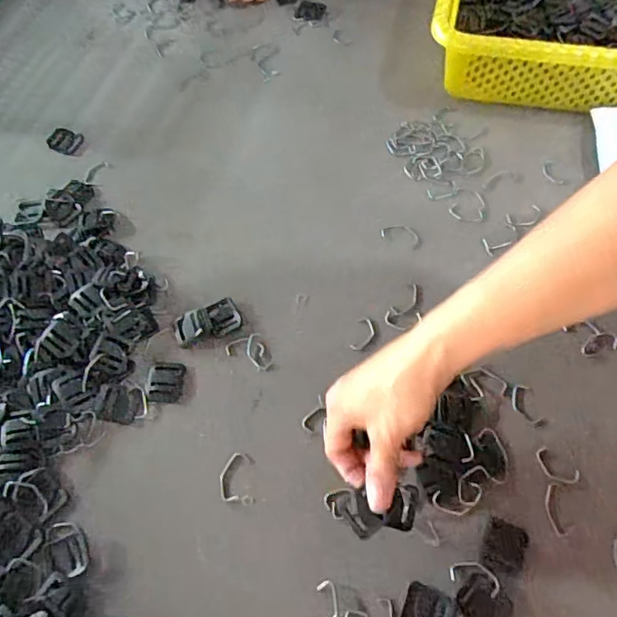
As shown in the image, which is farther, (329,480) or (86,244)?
(86,244)

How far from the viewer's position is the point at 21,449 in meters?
0.438

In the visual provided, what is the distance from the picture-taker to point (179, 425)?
17.78 inches

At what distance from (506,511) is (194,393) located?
0.868 ft

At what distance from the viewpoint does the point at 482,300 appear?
0.307 metres

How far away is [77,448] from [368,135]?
1.404 ft

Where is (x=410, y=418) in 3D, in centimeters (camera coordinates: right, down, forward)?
(6.3, 6.9, 33.7)

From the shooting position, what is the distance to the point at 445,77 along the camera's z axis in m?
0.576

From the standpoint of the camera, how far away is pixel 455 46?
1.758 feet

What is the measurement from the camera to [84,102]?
0.634 m

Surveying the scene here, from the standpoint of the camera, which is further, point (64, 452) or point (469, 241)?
point (469, 241)

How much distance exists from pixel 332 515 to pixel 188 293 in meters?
0.234

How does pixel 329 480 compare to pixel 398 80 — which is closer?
pixel 329 480

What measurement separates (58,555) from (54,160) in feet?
1.338

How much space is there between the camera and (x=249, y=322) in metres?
0.489

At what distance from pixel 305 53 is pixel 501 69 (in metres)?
0.237

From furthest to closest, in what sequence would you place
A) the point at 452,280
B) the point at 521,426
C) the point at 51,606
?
the point at 452,280
the point at 521,426
the point at 51,606

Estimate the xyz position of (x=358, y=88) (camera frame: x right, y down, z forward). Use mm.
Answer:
(58, -256, 630)

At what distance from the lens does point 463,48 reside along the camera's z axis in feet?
1.757

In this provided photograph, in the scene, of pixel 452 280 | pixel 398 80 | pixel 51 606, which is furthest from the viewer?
pixel 398 80

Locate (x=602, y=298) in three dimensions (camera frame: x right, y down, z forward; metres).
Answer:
(0.159, -0.006, 0.292)

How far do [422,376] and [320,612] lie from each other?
0.627 feet

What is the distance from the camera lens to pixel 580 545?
1.282 feet
